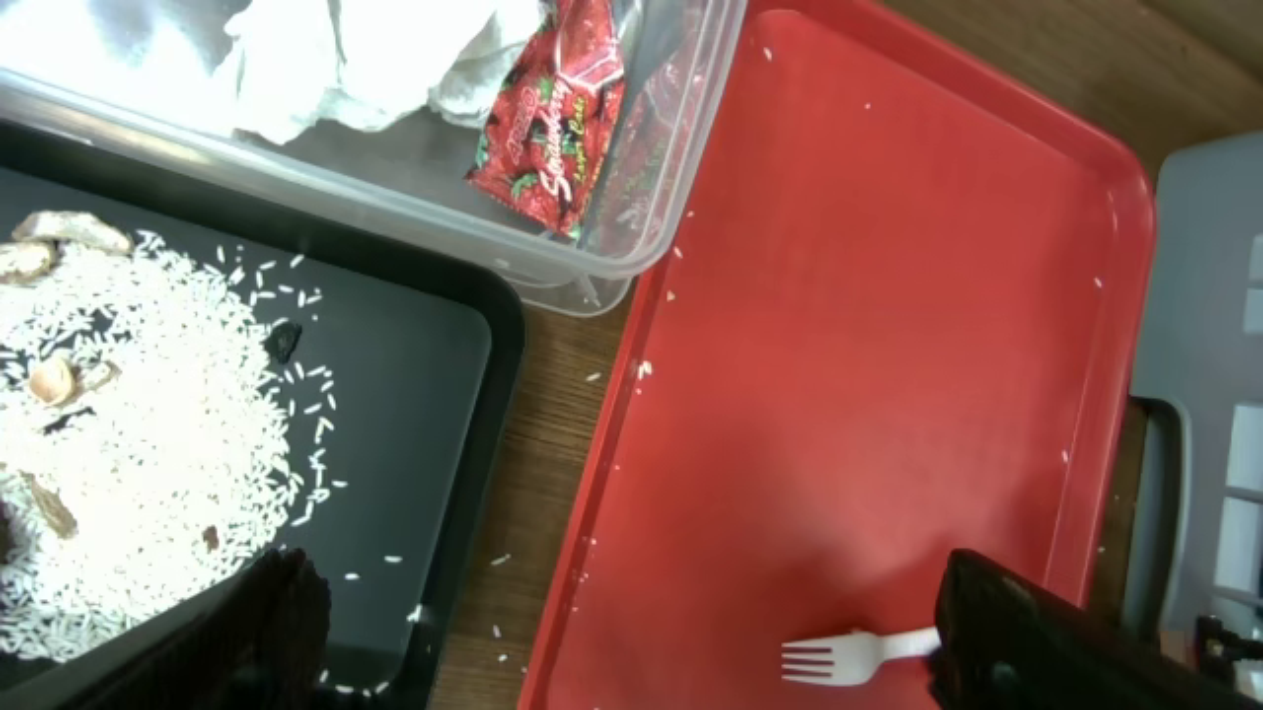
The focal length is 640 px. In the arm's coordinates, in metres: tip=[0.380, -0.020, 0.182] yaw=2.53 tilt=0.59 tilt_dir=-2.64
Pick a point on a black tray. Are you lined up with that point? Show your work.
Black tray: pixel (427, 375)
Going straight down, the gripper lands at: (504, 462)
Gap right in the image ≈ -0.033 m
Gap up in the image ≈ 0.037 m
Image right, in the arm's axes = (cos(yaw), sin(yaw)) = (cos(2.53), sin(2.53)) = (-0.819, 0.574)
Image up, in the arm's axes = (-sin(yaw), cos(yaw)) = (-0.574, -0.819)
Move = gap right × image right + gap up × image up = -0.033 × (-0.819, 0.574) + 0.037 × (-0.574, -0.819) = (0.006, -0.049) m
Goal = tip + move = (0.380, -0.020) + (0.006, -0.049) = (0.386, -0.069) m
Distance to move = √(0.006² + (-0.049)²) = 0.049 m
Lined up (within 0.02 m)? 0.049 ≥ 0.02, so no
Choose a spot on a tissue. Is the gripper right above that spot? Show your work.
Tissue: pixel (356, 58)
Going straight down, the gripper lands at: (504, 462)
Gap right in the image ≈ -0.063 m
Gap up in the image ≈ 0.154 m
Image right, in the arm's axes = (cos(yaw), sin(yaw)) = (cos(2.53), sin(2.53)) = (-0.819, 0.574)
Image up, in the arm's axes = (-sin(yaw), cos(yaw)) = (-0.574, -0.819)
Move = gap right × image right + gap up × image up = -0.063 × (-0.819, 0.574) + 0.154 × (-0.574, -0.819) = (-0.037, -0.162) m
Goal = tip + move = (0.380, -0.020) + (-0.037, -0.162) = (0.343, -0.182) m
Distance to move = √((-0.037)² + (-0.162)²) = 0.166 m
Lined up (within 0.02 m)? 0.166 ≥ 0.02, so no
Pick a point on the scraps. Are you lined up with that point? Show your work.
Scraps: pixel (54, 379)
Going straight down, the gripper lands at: (504, 462)
Gap right in the image ≈ -0.160 m
Gap up in the image ≈ 0.032 m
Image right, in the arm's axes = (cos(yaw), sin(yaw)) = (cos(2.53), sin(2.53)) = (-0.819, 0.574)
Image up, in the arm's axes = (-sin(yaw), cos(yaw)) = (-0.574, -0.819)
Move = gap right × image right + gap up × image up = -0.160 × (-0.819, 0.574) + 0.032 × (-0.574, -0.819) = (0.113, -0.118) m
Goal = tip + move = (0.380, -0.020) + (0.113, -0.118) = (0.493, -0.138) m
Distance to move = √(0.113² + (-0.118)²) = 0.163 m
Lined up (within 0.02 m)? 0.163 ≥ 0.02, so no
